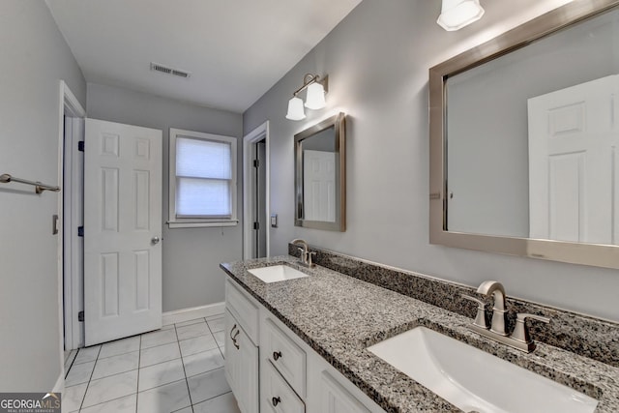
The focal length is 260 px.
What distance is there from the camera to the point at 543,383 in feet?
2.11

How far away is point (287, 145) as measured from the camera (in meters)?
2.28

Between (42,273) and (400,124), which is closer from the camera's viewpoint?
(400,124)

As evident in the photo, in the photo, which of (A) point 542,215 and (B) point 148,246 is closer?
(A) point 542,215

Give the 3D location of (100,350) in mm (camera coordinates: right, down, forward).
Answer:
(-1815, 1249, 2281)

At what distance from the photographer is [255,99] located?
284cm

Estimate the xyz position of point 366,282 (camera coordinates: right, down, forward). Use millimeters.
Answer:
(300, 405, 1396)

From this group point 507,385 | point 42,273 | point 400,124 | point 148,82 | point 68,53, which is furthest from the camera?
point 148,82

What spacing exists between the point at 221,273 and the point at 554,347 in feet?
9.77

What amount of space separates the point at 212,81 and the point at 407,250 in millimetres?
2283

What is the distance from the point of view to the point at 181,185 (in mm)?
2861

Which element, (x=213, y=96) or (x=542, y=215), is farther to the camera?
(x=213, y=96)

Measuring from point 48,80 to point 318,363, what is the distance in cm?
216

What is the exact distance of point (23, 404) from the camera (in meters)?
1.22

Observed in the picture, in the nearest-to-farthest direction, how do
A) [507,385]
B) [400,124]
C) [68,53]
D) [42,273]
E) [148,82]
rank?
[507,385]
[400,124]
[42,273]
[68,53]
[148,82]

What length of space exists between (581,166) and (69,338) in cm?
341

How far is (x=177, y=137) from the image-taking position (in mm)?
2852

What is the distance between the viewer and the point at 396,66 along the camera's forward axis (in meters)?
1.30

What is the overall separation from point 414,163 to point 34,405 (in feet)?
7.26

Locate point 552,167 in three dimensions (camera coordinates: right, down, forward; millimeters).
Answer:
(722, -115, 781)

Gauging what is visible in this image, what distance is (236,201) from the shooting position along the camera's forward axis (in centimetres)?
319

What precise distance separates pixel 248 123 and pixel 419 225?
252 cm

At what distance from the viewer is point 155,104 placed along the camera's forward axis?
9.03 ft
